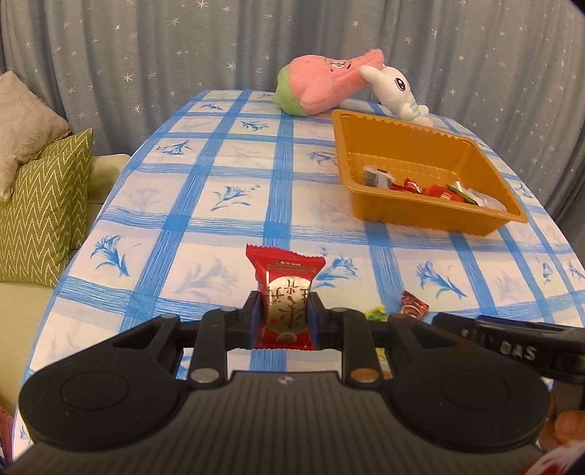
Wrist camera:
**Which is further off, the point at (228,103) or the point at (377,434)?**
the point at (228,103)

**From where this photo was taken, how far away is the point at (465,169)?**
39.2 cm

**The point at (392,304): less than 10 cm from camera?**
no

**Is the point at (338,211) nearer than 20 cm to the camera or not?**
no

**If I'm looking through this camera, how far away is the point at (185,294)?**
22.8 cm

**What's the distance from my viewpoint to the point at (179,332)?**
8.6 cm

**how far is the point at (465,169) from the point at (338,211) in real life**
27.3 cm

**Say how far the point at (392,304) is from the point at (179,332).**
20.5 cm

